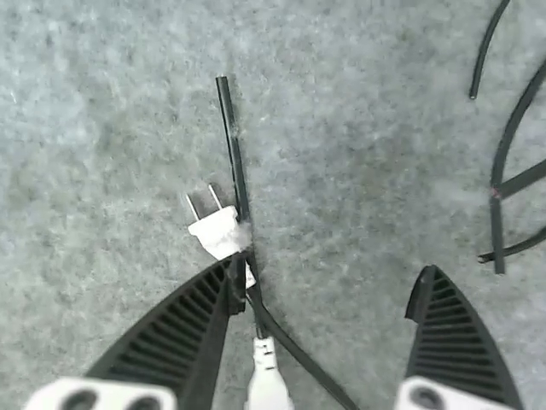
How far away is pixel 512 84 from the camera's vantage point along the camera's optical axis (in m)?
0.204

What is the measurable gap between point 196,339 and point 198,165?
0.378 ft

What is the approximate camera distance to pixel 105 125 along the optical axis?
0.189m

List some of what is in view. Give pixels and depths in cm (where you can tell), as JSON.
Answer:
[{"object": "plug", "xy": [217, 229], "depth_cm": 18.4}, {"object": "straight black cord", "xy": [232, 154]}]

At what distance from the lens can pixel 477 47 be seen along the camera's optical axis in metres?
0.202

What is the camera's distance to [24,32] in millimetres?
182

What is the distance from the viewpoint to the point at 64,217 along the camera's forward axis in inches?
7.48

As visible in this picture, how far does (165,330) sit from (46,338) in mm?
136

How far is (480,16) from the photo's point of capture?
20.1cm

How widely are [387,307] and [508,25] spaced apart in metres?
0.161

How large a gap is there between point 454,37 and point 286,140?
10.2 cm

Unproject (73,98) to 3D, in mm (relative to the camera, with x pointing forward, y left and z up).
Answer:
(187, 100, 52)

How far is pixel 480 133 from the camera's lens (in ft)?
0.667

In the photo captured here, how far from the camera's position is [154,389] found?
0.074 metres

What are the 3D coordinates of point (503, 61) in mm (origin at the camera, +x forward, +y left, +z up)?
(203, -117, 75)
